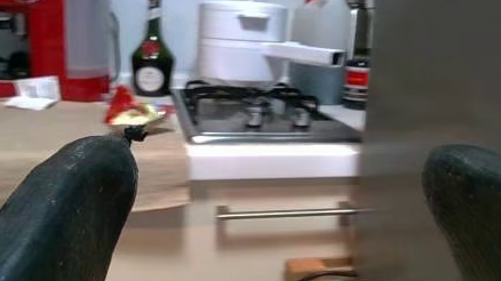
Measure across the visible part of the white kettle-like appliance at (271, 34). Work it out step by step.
True size ~ 16.0 cm
Endpoints: (270, 84), (272, 4)
Size in pixels = sqrt((272 - 270)**2 + (84 - 4)**2) = 80 px
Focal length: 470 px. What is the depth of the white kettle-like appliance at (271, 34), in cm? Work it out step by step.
Distance = focal length * true size / size in pixels = 470 * 16.0 / 80 = 94.0 cm
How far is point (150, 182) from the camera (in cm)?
60.2
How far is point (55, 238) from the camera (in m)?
0.06
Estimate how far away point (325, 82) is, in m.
1.05
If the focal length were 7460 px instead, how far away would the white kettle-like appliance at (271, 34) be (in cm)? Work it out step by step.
Distance = focal length * true size / size in pixels = 7460 * 16.0 / 80 = 1492.0 cm
